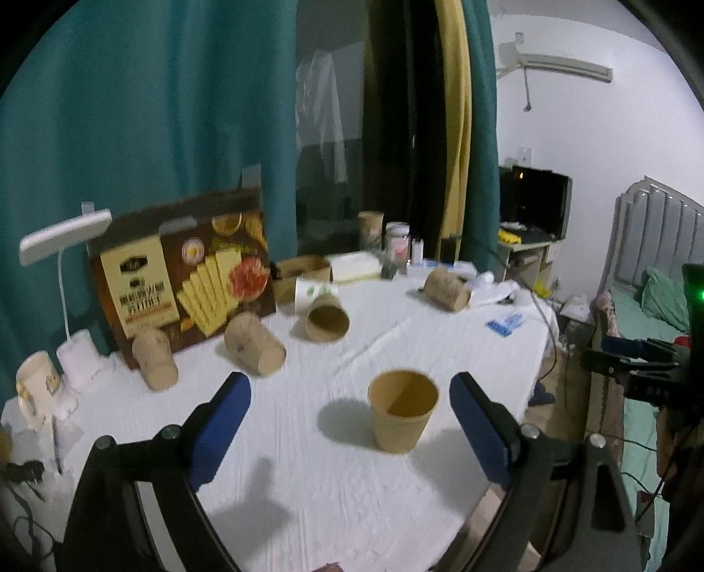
Question: What's the depth to point (327, 491)? Measure in centimeters. A rough figure will do.
Answer: Approximately 22 cm.

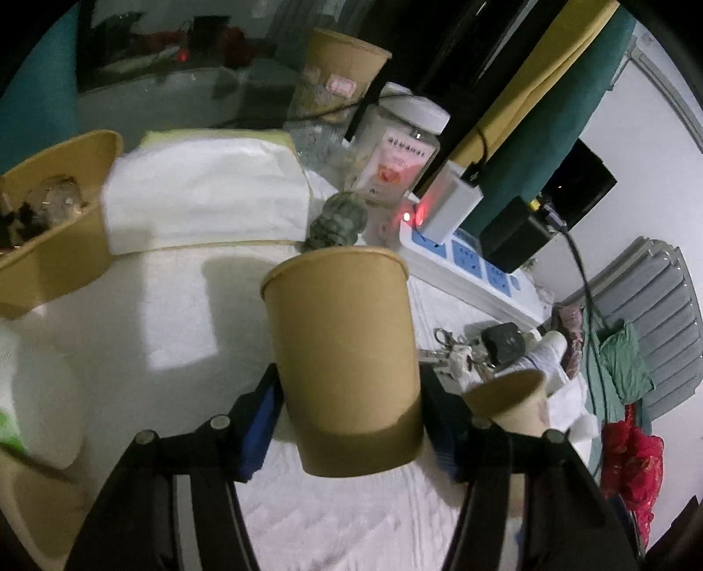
Question: What's the depth to point (173, 379)? Measure in centimeters. A rough figure will do.
Answer: Approximately 12 cm.

